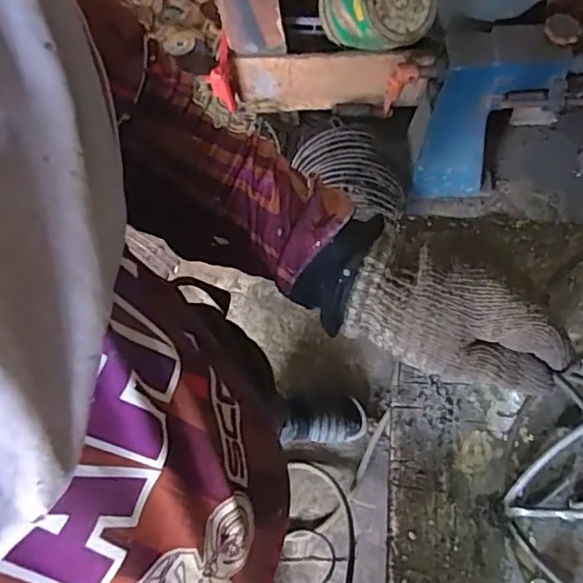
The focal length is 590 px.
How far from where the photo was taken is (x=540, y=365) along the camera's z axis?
0.350m

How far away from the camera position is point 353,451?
1.252 m

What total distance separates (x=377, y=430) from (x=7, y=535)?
1128 millimetres

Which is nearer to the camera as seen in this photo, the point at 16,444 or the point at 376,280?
the point at 16,444

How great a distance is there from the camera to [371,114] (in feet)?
4.577

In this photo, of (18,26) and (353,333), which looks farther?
(353,333)

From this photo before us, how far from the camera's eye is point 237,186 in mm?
358

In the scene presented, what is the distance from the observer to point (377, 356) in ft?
4.265

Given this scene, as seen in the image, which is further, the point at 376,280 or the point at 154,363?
the point at 376,280

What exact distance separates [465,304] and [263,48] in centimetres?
107.5

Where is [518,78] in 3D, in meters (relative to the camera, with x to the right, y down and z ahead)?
(0.435, -0.404, 1.054)

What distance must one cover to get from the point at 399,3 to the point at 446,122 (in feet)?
0.843

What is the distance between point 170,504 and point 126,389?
0.059 m

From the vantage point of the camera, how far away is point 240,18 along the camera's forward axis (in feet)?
3.974

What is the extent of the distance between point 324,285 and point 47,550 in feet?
0.635

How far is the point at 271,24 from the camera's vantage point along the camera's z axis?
1204 millimetres

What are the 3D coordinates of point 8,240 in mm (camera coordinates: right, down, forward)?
(-83, -16, 193)

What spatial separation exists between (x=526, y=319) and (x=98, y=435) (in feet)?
0.758

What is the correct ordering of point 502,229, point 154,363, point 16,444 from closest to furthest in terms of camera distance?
1. point 16,444
2. point 154,363
3. point 502,229

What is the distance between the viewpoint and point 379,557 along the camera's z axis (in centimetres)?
118.9

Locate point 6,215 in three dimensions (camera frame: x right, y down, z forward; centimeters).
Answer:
(-8.5, -2.4, 19.4)

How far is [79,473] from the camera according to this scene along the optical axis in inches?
9.33

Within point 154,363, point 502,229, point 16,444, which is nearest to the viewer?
point 16,444
